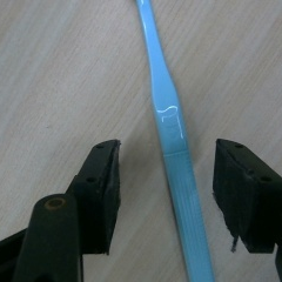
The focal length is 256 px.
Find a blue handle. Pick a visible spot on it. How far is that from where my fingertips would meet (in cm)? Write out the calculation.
Where the fingertips would meet: pixel (168, 158), depth ~ 11.4 cm
Blue handle: pixel (174, 146), depth ~ 12.1 cm
Ahead = object depth - fingertip depth = 12.1 - 11.4 = 0.7 cm
Right of the fingertips ~ 0.3 cm
Down from the fingertips ~ -0.5 cm
Total distance = sqrt(ahead**2 + right**2 + down**2) = sqrt(0.7**2 + 0.3**2 + (-0.5)**2) = 0.9 cm
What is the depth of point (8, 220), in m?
0.131
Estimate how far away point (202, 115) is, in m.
0.126
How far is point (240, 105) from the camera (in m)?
0.125
